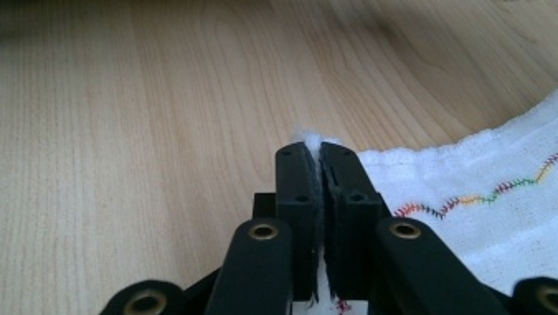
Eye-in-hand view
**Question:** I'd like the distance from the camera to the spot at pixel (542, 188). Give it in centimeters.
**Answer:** It's roughly 16.4 centimeters from the lens.

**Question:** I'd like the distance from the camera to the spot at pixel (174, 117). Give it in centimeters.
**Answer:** It's roughly 16.3 centimeters from the lens.

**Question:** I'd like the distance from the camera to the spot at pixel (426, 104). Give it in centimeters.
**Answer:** It's roughly 20.1 centimeters from the lens.

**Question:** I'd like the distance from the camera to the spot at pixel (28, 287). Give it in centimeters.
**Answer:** It's roughly 12.0 centimeters from the lens.

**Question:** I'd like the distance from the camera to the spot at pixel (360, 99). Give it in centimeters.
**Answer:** It's roughly 19.2 centimeters from the lens.

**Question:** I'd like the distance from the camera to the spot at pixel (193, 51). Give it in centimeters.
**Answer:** It's roughly 18.6 centimeters from the lens.

